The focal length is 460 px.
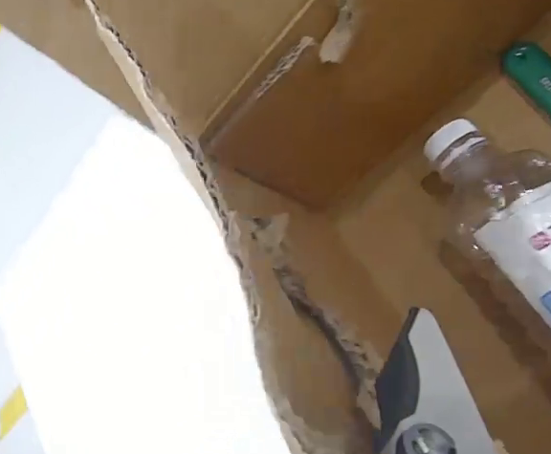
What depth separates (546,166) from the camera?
0.268 meters

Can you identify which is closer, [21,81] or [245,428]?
[245,428]

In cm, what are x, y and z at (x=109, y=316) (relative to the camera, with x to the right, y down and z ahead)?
(-17.6, 9.5, 46.6)

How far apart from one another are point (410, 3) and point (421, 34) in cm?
2.3

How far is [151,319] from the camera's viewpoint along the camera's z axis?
438 millimetres

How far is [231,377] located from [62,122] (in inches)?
55.82

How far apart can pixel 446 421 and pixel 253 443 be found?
311mm

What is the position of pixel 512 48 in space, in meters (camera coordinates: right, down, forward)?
(0.137, -0.104, 0.312)

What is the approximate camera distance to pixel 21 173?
5.264 feet

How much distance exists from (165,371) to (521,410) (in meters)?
0.285

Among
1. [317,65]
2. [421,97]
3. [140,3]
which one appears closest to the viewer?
[140,3]

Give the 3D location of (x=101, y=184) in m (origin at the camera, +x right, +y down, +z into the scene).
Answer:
(-0.195, -0.050, 0.504)

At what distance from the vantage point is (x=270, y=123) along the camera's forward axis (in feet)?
0.824

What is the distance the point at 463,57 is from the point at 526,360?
173mm

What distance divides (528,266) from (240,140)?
15.6cm

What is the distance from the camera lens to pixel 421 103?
0.306m

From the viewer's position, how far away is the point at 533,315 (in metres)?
0.274

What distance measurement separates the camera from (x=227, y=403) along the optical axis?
38.3cm

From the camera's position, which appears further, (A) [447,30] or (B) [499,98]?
(B) [499,98]

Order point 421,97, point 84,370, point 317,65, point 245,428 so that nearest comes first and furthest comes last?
point 317,65 → point 421,97 → point 245,428 → point 84,370

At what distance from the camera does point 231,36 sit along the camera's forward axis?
20.8cm

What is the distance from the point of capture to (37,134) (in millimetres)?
1583

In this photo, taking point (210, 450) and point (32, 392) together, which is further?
point (32, 392)
